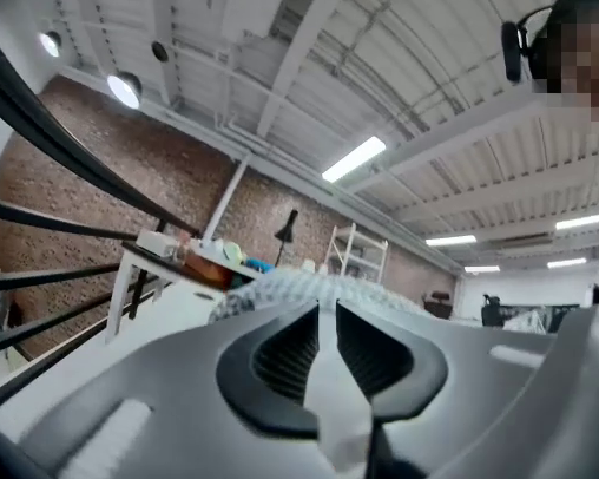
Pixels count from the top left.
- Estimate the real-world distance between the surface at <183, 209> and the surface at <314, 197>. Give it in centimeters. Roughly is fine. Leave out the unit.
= 235
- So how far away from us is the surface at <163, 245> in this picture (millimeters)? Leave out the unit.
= 751
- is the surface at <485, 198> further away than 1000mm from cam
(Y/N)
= Y.
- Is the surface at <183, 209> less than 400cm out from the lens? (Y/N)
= Y.
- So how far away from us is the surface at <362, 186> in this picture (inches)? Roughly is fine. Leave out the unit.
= 114
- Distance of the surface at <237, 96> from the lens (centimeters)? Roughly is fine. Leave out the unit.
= 218
